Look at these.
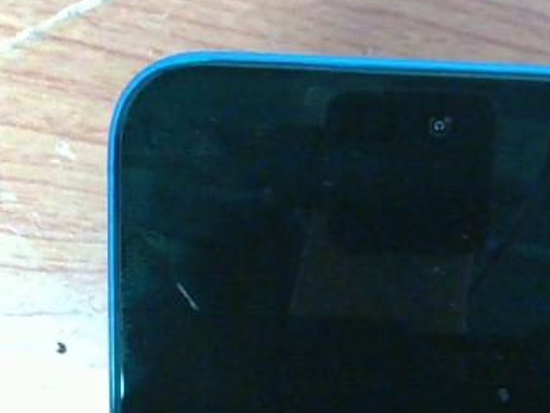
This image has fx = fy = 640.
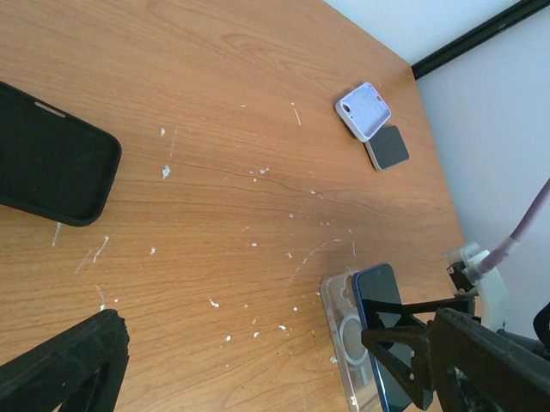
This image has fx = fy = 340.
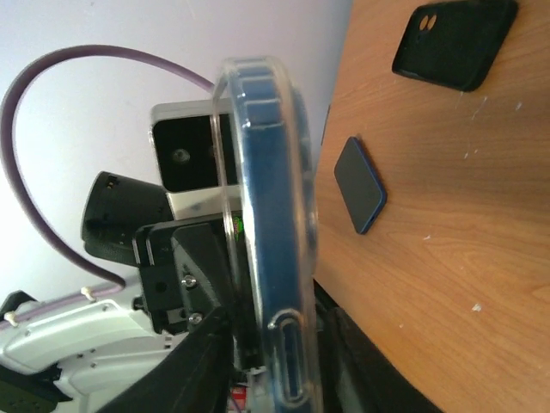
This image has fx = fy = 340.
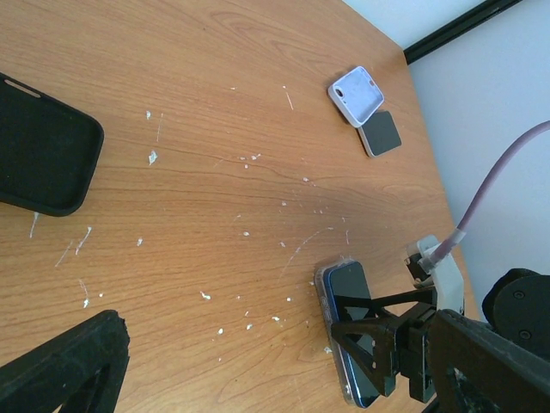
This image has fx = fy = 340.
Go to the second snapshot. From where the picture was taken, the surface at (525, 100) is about 28 in away.
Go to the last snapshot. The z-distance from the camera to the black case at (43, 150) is 8 in.
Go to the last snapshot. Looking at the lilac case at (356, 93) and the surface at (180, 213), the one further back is the lilac case at (356, 93).
